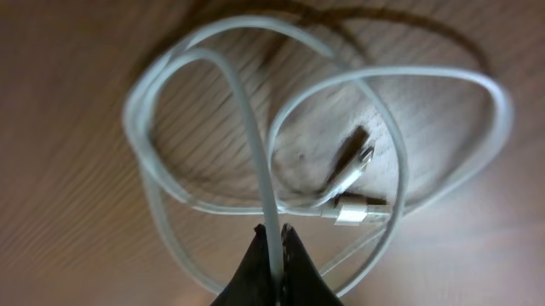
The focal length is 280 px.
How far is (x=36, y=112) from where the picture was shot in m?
0.111

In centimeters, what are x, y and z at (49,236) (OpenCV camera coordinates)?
(-14.1, 5.5, 17.6)

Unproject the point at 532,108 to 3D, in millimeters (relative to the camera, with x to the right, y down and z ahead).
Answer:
(92, -15, 96)

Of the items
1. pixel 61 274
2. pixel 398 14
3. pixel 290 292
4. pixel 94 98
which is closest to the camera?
pixel 290 292

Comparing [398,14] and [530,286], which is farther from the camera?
[530,286]

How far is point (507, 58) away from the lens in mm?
86

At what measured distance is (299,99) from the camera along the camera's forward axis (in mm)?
100

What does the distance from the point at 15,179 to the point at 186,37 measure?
12.6 centimetres

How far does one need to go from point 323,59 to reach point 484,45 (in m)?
0.049

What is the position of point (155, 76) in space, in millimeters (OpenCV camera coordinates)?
(-40, -27, 97)

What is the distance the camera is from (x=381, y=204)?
0.136 meters

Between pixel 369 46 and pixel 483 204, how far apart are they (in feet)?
0.337

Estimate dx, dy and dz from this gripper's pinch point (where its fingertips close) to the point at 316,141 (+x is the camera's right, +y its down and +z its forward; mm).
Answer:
(19, -39, 17)

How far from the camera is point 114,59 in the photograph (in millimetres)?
94

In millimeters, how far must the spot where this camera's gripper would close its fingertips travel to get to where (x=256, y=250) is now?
21

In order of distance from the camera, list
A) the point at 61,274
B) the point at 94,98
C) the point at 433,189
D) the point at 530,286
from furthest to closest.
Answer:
the point at 61,274 → the point at 530,286 → the point at 433,189 → the point at 94,98

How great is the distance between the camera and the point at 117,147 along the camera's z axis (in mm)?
121

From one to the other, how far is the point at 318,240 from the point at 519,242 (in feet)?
0.356

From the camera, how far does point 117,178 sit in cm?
13.4

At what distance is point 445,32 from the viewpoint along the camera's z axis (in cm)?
8.2

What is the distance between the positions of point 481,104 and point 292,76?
0.068 meters

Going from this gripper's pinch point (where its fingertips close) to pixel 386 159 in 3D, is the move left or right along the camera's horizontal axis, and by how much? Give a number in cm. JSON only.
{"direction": "right", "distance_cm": 4.9}

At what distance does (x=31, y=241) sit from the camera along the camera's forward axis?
18.2cm

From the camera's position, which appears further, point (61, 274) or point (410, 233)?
point (61, 274)

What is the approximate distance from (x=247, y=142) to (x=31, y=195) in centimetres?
12.7

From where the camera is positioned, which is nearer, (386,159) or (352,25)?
(352,25)

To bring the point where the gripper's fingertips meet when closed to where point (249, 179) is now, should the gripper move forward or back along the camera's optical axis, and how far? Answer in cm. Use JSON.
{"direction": "forward", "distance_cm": 3.5}
